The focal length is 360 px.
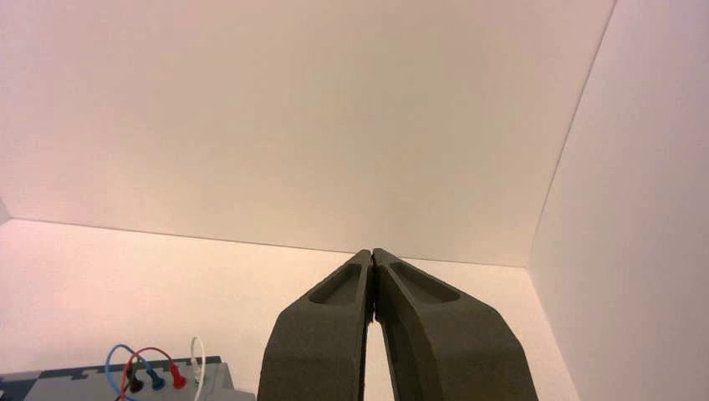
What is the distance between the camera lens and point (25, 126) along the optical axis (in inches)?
26.01

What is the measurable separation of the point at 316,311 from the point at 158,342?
55.3 cm

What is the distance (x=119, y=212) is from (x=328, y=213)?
1.444ft

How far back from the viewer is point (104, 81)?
595 mm

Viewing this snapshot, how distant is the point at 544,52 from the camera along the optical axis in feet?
1.637

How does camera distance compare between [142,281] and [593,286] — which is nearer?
[593,286]

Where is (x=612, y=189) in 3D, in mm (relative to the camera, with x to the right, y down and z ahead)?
(331, -17, 443)

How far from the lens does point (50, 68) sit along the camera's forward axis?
59.8cm

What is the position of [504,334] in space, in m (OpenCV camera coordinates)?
(0.032, 0.027, 0.072)

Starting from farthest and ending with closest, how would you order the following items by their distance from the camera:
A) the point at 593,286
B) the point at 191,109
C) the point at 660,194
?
the point at 191,109 > the point at 593,286 > the point at 660,194

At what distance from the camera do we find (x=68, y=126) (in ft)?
2.122

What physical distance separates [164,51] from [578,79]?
24.75 inches

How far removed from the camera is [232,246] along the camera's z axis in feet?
2.357

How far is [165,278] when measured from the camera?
25.11 inches

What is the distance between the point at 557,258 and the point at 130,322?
0.682m

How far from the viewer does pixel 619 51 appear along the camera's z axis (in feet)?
1.466

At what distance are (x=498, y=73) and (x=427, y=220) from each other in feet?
0.890

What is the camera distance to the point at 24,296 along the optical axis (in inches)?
23.43

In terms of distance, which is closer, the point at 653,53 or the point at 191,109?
the point at 653,53

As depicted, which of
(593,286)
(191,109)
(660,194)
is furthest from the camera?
(191,109)

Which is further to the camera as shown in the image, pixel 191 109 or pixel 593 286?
pixel 191 109

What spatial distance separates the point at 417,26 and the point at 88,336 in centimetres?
67.0

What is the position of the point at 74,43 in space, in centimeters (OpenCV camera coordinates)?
(-44.4, -25.7, 57.0)
